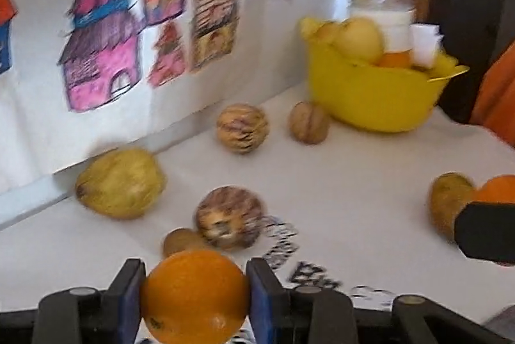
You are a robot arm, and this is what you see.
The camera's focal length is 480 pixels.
Q: Toward which side of the frame must the orange seen at (195, 300) be moved to get to the yellow bowl seen at (390, 100)? Say left or right. Format: JSON
A: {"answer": "right"}
Q: Is the yellowish fruit seen at (124, 181) narrow enough to fit in the gripper, which opens to 30 millimetres? Format: JSON
A: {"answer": false}
Q: As the camera sees it, how much left or right, up or down, and forward or back does the orange seen at (195, 300) need to travel to get to the yellowish fruit seen at (124, 181)? Measure in mm. Count left and up and forward as positive. Format: JSON
A: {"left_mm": 52, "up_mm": 22, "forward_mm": 224}
Q: Seen from the camera, does the yellow bowl seen at (390, 100) appear farther or closer than the orange seen at (195, 300)? Format: JSON
A: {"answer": "farther"}
